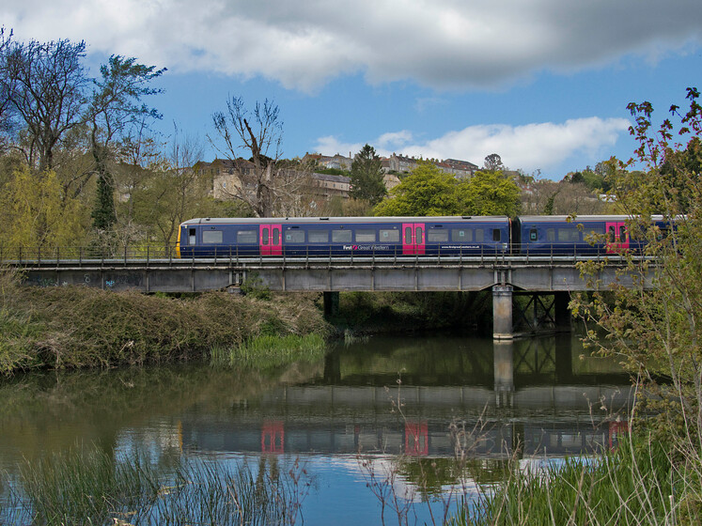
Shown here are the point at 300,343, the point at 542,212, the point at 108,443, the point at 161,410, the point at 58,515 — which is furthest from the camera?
the point at 542,212

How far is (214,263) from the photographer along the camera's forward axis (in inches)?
1319

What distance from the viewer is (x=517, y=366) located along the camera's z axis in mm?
26896

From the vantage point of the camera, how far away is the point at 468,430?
14822mm

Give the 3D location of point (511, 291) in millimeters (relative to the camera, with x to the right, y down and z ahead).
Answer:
(7537, 1345, 33068)

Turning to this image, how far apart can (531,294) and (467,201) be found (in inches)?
611

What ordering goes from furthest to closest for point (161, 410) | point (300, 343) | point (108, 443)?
point (300, 343) → point (161, 410) → point (108, 443)

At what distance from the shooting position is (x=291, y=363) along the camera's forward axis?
1085 inches

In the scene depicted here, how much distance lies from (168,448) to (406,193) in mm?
42488

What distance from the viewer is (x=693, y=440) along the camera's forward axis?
8.71 meters

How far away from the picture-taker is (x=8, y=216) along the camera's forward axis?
128 feet

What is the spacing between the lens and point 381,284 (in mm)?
33646

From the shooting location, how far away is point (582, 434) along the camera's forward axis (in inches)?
571

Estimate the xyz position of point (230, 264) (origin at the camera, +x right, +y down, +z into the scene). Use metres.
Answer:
(-5.74, 0.07, 33.46)

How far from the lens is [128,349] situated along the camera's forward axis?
26.1 meters

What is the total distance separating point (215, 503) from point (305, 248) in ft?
86.5

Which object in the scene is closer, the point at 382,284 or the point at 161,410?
the point at 161,410

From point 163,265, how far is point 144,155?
18.1 metres

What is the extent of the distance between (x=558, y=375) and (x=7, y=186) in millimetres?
31713

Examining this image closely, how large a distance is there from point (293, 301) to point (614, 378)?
663 inches

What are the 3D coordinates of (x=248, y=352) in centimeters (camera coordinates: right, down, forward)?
(-419, 367, 2865)

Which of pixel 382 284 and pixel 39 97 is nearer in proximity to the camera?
pixel 382 284
